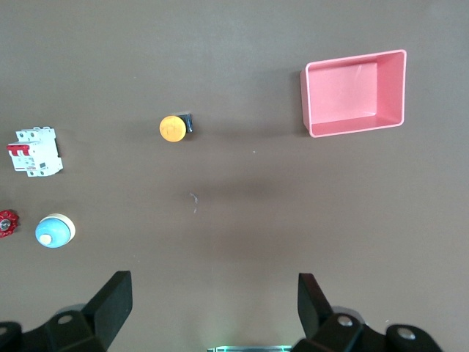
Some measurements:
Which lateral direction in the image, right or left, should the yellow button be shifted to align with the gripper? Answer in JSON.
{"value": "right"}

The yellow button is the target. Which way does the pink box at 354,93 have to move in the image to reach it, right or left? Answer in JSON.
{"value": "left"}

